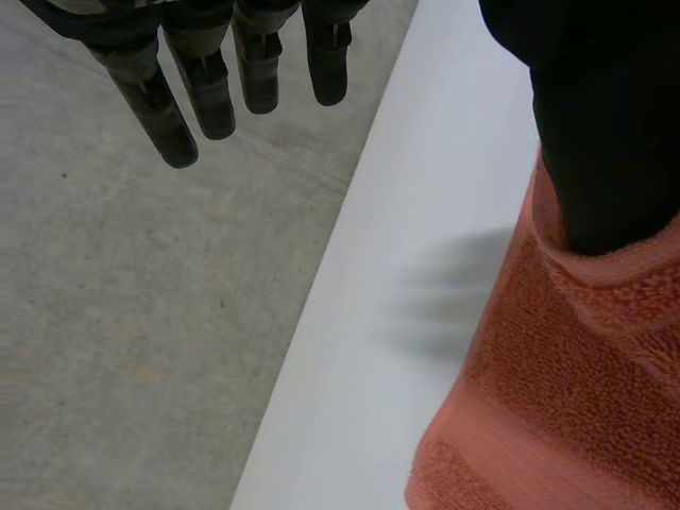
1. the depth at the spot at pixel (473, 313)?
about 24.1 cm
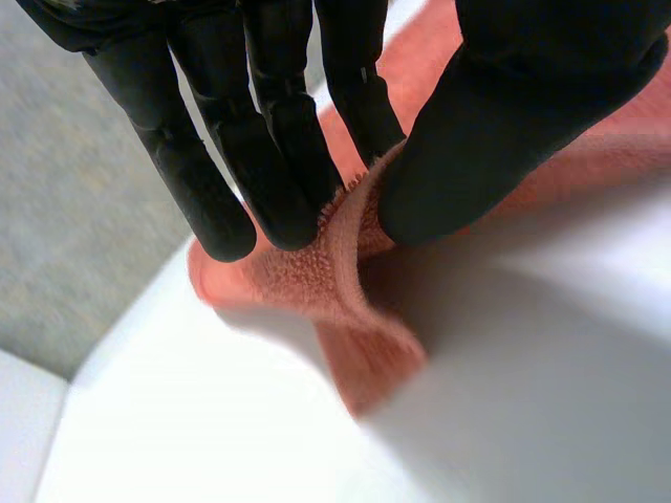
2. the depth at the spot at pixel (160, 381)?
about 34.7 cm
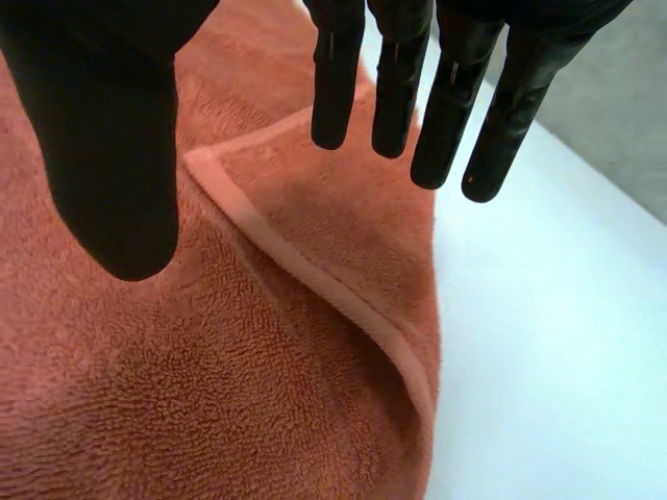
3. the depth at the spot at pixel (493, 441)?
about 18.2 cm
